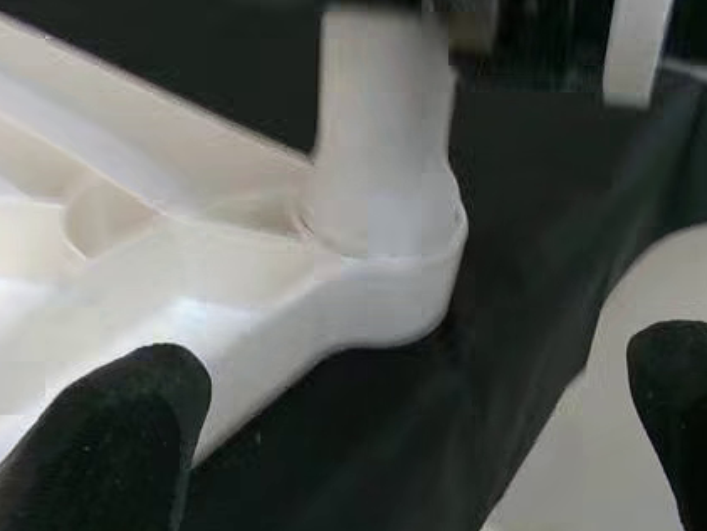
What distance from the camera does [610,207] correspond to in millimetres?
323

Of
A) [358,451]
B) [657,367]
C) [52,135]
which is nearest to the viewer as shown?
[657,367]

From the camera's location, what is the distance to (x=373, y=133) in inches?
7.53

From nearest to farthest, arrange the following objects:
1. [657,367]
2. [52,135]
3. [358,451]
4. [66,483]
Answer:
[66,483], [657,367], [358,451], [52,135]

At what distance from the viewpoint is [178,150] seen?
263 mm

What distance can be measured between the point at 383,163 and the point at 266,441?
86mm

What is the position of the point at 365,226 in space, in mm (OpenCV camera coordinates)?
(4, -12, 207)

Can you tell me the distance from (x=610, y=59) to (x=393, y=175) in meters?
0.083

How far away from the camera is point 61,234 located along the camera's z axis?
0.733 feet

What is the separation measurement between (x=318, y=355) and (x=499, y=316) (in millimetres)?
74

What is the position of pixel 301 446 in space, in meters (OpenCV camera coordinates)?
(-0.015, 0.052, 0.196)

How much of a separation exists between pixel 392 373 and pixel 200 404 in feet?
0.425

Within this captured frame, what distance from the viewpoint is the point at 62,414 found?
7.5 centimetres

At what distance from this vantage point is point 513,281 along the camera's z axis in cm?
26.8

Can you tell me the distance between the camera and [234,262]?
0.688ft

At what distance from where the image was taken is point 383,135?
0.191 meters

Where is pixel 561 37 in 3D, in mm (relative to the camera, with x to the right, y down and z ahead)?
(40, -43, 130)

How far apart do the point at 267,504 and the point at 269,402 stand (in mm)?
33

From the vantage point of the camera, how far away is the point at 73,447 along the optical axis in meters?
0.069

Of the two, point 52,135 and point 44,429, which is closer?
point 44,429

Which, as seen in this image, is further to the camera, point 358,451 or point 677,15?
point 358,451

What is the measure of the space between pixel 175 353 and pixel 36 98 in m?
0.228

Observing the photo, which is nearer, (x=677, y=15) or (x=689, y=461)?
(x=689, y=461)
